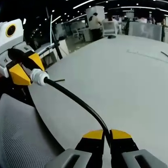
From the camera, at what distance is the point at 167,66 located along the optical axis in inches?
10.59

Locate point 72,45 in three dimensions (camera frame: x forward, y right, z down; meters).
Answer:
(4.061, -0.659, -1.943)

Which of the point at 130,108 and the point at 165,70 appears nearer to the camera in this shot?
the point at 130,108

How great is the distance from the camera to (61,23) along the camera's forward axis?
14.510 feet

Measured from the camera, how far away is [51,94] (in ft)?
1.16

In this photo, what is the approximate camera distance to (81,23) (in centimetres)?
441.3

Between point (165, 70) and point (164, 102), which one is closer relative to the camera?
point (164, 102)

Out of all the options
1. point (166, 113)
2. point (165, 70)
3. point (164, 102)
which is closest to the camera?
point (166, 113)

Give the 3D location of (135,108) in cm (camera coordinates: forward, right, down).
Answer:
(19.3, 13.6, 6.6)

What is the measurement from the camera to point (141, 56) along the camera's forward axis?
389 mm

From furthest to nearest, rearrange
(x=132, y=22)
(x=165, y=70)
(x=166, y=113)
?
(x=132, y=22), (x=165, y=70), (x=166, y=113)

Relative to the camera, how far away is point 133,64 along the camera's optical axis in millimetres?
347

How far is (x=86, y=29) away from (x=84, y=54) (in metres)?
3.76

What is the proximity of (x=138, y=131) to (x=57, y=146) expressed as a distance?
220 millimetres

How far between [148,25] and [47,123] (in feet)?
4.19

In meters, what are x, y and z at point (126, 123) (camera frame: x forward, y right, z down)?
(0.173, 0.100, 0.096)

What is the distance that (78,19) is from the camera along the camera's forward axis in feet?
14.07

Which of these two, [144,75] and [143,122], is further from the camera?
[144,75]

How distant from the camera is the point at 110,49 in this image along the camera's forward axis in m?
0.56

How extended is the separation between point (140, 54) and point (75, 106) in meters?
0.46

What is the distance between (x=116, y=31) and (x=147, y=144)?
2.98m

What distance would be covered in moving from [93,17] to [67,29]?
2511mm

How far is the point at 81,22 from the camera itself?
4.37 meters
